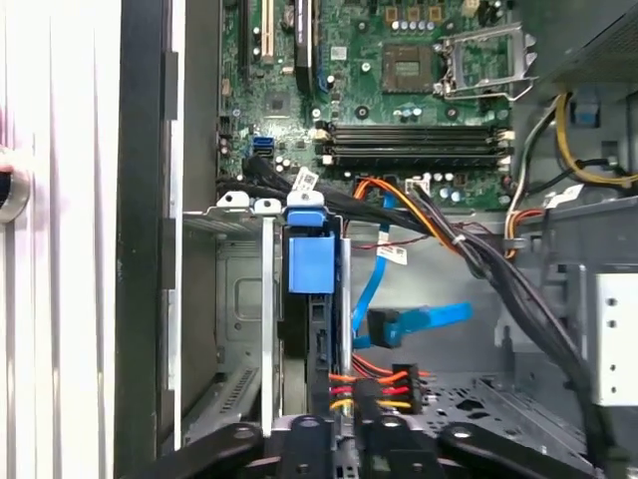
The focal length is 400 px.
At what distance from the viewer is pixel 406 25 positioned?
0.325 metres

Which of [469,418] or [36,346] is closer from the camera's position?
[469,418]

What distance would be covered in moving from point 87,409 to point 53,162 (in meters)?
0.220

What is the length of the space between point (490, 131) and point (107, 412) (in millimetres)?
403

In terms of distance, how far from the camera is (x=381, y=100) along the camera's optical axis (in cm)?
33.1

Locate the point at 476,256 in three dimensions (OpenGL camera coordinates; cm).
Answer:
(10.8, -0.9, -26.8)

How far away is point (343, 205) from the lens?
0.859 feet

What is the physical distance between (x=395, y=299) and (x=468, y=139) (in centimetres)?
14.6

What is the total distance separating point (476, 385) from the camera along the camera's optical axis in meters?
0.328

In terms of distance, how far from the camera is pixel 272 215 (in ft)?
0.619

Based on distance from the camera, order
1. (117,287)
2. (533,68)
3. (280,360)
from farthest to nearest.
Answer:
(533,68) → (280,360) → (117,287)

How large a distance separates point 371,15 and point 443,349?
0.292 m

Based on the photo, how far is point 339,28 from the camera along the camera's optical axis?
1.095ft

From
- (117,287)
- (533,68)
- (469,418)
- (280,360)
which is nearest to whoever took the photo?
(117,287)

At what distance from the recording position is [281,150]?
328 millimetres

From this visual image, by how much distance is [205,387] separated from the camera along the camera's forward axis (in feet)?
0.904

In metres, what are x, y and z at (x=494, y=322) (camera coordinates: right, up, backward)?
(0.154, -0.068, -0.340)

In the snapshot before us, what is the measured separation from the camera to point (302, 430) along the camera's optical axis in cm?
10.9

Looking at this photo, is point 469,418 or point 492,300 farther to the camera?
point 492,300

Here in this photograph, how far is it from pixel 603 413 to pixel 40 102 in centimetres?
47.2

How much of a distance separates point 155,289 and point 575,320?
318mm

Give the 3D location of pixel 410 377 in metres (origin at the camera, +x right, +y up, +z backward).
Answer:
(0.046, -0.066, -0.195)

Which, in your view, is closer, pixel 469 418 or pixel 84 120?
pixel 469 418
